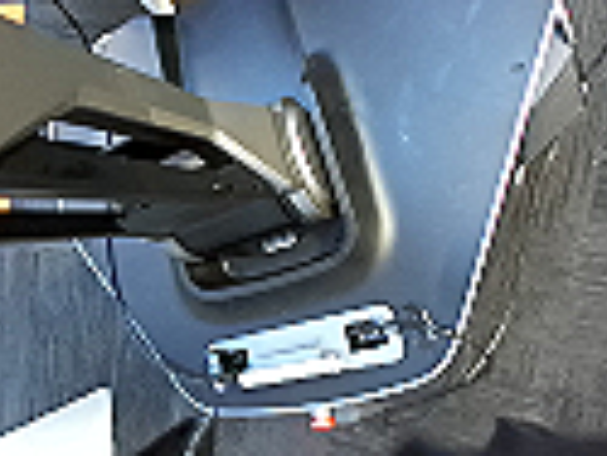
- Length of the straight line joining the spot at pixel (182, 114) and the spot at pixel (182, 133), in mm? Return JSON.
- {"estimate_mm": 13}
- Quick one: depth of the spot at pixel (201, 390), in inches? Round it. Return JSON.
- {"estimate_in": 20}
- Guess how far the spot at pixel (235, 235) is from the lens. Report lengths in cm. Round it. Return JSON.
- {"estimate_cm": 45}
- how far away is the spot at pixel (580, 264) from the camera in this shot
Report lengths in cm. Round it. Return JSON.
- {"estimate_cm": 61}
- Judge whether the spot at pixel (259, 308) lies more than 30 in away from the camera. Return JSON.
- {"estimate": false}
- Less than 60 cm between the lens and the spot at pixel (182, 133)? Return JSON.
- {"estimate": true}
